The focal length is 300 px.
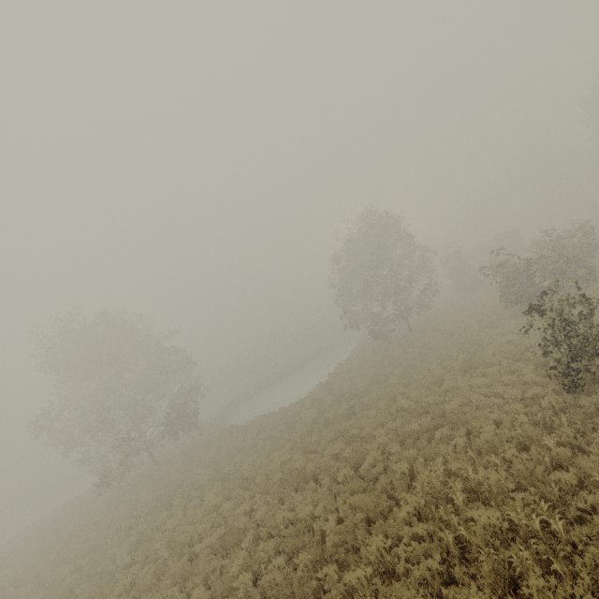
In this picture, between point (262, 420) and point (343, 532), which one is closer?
point (343, 532)

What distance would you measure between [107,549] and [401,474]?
17184 millimetres

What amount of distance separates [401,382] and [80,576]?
1927 cm

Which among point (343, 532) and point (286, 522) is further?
point (286, 522)

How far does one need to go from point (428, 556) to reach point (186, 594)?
26.5 ft

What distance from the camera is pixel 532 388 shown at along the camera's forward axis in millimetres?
10266

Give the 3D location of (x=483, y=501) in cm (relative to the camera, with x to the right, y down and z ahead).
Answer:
(466, 511, 759)

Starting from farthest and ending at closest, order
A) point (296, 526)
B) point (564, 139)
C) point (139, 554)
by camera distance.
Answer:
point (564, 139), point (139, 554), point (296, 526)

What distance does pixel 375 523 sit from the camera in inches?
344

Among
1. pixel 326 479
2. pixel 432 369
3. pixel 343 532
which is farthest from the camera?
pixel 432 369

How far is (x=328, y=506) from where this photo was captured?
393 inches

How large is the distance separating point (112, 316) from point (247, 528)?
90.6 ft

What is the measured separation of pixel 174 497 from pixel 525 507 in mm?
19031

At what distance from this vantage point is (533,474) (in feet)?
23.4

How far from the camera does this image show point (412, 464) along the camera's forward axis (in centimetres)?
1014

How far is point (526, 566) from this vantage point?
5.21 metres

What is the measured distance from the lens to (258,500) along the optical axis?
12.9 m

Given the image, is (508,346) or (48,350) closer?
(508,346)

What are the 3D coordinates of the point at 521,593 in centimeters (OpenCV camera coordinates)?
(385, 510, 519)

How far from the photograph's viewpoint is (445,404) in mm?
12773

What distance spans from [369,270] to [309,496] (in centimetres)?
2117

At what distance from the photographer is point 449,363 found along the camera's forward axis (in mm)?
17891
